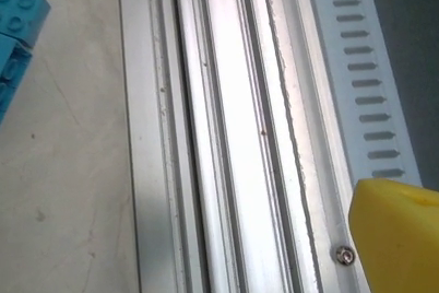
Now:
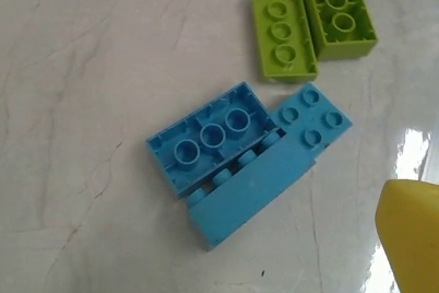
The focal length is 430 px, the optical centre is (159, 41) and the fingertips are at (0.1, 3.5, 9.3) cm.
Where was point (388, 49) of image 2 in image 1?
out of view
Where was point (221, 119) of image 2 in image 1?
out of view
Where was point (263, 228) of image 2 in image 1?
[21, 106]
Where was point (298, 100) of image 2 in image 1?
out of view
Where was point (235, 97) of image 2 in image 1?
out of view
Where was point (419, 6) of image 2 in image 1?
out of view
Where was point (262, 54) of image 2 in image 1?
out of view
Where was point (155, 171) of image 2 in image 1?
out of view
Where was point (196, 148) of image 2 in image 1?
out of view
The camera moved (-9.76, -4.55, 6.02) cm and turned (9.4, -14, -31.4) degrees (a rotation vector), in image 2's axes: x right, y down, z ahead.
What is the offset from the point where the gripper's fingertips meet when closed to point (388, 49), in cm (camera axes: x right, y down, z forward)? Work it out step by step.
In image 1: out of view, so can't triangulate
Estimated depth ≈ 26.8 cm
Right of the camera = (x − centre x) × depth ÷ focal length = (388 − 159) × 26.8 ÷ 430 = 14.3 cm
Down from the camera = (y − centre y) × depth ÷ focal length = (49 − 41) × 26.8 ÷ 430 = 0.5 cm
From the fingertips = (right, down, depth) − fingertips = (14.3, 0.5, 26.8) − (0.1, 3.5, 9.3) = (14.2, -3.0, 17.5) cm
Between the fingers? no
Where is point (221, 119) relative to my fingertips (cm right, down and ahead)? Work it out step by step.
In image 1: out of view, so can't triangulate
Estimated depth ≈ 23.6 cm
Right of the camera = (x − centre x) × depth ÷ focal length = (221 − 159) × 23.6 ÷ 430 = 3.4 cm
Down from the camera = (y − centre y) × depth ÷ focal length = (119 − 41) × 23.6 ÷ 430 = 4.3 cm
From the fingertips = (right, down, depth) − fingertips = (3.4, 4.3, 23.6) − (0.1, 3.5, 9.3) = (3.3, 0.8, 14.3) cm
Between the fingers? no
